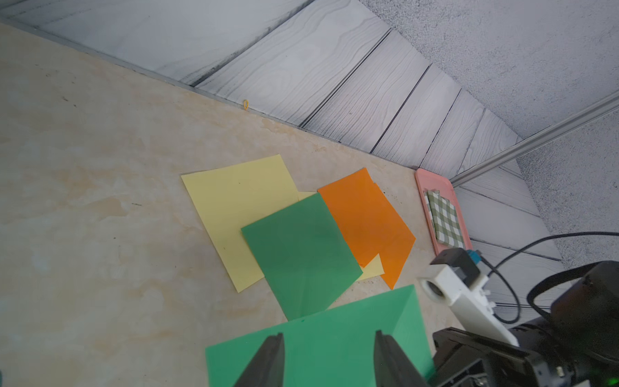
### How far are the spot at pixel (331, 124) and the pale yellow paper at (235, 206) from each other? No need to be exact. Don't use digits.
thirty-two centimetres

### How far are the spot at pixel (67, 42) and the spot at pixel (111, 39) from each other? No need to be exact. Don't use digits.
six centimetres

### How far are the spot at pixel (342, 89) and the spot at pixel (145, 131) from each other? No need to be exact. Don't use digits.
thirty-six centimetres

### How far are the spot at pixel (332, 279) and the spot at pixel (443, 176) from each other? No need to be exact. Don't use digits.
sixty-seven centimetres

